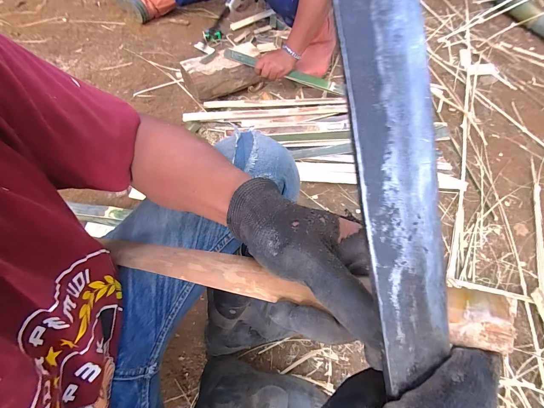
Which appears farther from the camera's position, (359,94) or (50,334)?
(50,334)

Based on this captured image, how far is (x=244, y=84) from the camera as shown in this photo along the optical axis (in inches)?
38.23

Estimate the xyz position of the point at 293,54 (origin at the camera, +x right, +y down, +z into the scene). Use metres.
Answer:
(0.069, -0.478, 0.883)

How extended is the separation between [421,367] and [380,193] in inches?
3.35

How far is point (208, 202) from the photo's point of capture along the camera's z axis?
25.6cm

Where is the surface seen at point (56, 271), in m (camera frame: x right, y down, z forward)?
(-0.182, 0.057, 0.232)

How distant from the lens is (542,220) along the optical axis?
0.779 meters

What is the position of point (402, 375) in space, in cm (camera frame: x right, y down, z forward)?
(6.0, 7.9, 12.7)

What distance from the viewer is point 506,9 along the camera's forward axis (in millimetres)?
1235

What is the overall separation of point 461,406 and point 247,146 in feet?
0.936

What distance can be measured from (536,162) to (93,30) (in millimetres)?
1706

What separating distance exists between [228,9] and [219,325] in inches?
41.30

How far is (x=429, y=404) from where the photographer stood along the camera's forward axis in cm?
11.3

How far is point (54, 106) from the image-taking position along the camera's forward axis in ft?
0.724

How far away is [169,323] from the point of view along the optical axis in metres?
0.365

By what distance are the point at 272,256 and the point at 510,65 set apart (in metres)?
1.472

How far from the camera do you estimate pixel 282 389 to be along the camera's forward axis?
20.24 inches

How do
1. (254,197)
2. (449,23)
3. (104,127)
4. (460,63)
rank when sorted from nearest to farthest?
(254,197) → (104,127) → (460,63) → (449,23)

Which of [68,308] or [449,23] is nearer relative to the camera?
[68,308]

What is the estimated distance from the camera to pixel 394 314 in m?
0.124

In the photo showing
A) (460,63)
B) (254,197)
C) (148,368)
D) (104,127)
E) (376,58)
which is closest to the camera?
(376,58)

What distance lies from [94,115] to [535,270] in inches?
38.93

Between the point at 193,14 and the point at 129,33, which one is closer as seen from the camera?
the point at 129,33
